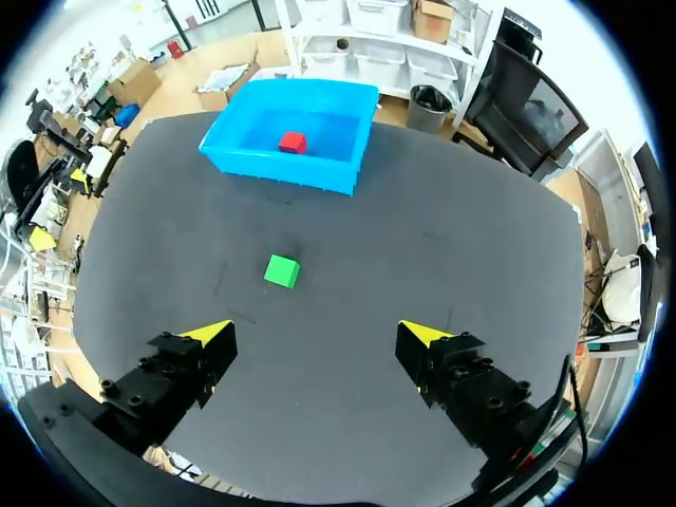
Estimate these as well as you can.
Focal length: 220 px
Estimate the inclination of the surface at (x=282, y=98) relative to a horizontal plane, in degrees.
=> 86
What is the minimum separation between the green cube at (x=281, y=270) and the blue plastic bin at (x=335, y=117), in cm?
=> 10.0
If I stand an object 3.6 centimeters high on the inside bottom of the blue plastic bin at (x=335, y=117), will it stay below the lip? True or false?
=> True.
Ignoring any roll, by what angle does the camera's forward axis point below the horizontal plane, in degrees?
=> 76
